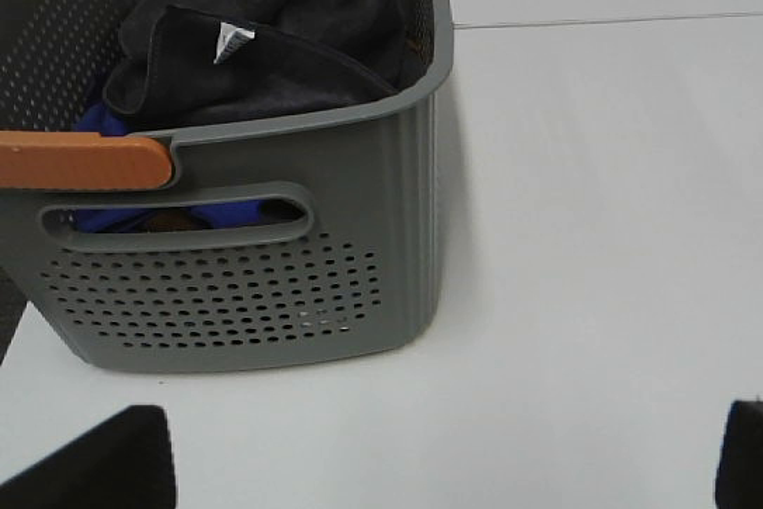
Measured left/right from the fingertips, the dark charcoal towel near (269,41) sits one hundred thirteen millimetres to the left.
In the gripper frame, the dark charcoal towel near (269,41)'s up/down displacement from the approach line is fifty millimetres up.
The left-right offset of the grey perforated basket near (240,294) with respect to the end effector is one hundred four millimetres to the left.
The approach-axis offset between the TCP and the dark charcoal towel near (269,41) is three hundred ninety-one millimetres.
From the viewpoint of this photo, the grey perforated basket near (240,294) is three hundred sixty-two millimetres away.
